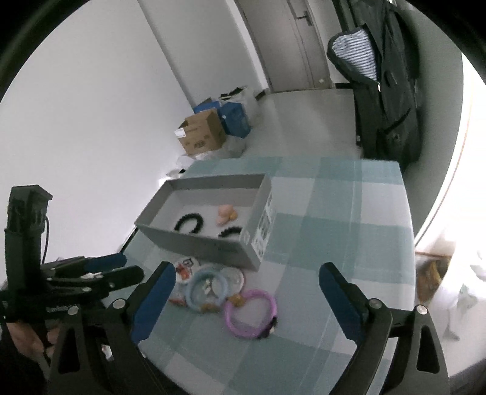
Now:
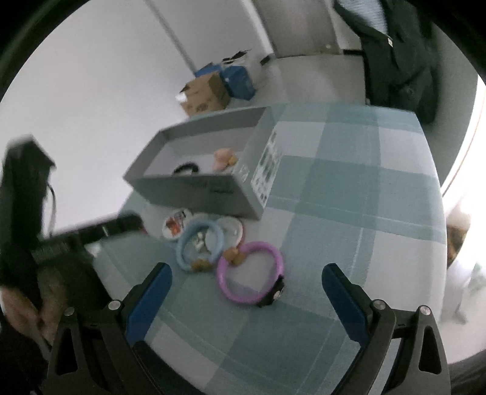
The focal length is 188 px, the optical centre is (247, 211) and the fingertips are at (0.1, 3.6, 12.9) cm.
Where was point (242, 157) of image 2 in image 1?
[245, 224]
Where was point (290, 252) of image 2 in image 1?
[282, 297]
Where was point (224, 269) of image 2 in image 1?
[228, 310]
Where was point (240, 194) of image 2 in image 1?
[243, 253]
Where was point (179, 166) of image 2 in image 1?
[185, 215]
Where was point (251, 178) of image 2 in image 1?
[252, 240]
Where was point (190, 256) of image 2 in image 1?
[199, 298]
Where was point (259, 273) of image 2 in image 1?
[257, 314]
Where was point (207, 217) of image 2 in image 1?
[212, 267]
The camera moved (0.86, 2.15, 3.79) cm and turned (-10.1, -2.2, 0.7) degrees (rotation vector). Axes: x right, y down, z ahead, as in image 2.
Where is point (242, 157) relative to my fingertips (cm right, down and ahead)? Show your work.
Match in image 1: (245, 224)
Lens distortion: small
Corrected for the turn = (245, 224) rotated by (10.1, 2.2, -0.7) degrees = (252, 191)
Disparity in y = 191 - 157 = 34 px
Pixels from centre = 191 - 211 = -20 px
Depth = (focal length · move down - pixels from centre · move ahead) / disparity = (188 · 2.15 - (-20) · 3.79) / 34 = (404.2 - (-75.8)) / 34 = 480 / 34 = 14.1 cm
Right of the camera = (x - centre x) · depth / focal length = (242 - 247) · 14.1 / 188 = -0.4 cm
Down from the camera = (y - centre y) · depth / focal length = (157 - 211) · 14.1 / 188 = -4.0 cm
From the fingertips = (right, down, depth) - fingertips = (-0.4, -4.0, 14.1) - (0.1, 3.6, 12.9) = (-0.5, -7.6, 1.2) cm
If I closed now, would that point be between the fingertips? no
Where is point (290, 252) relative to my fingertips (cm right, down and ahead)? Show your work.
Match in image 1: (282, 297)
Lens distortion: small
Corrected for the turn = (282, 297) rotated by (10.1, 2.2, -0.7) degrees = (288, 260)
Disparity in y = 260 - 252 = 8 px, too small to triangulate
Depth by eye ≈ 14.3 cm
Right of the camera ≈ 3.4 cm
Down from the camera ≈ 3.3 cm
From the fingertips = (right, down, depth) - fingertips = (3.4, 3.3, 14.3) - (0.1, 3.6, 12.9) = (3.3, -0.3, 1.4) cm
If I closed now, would that point be between the fingertips? maybe
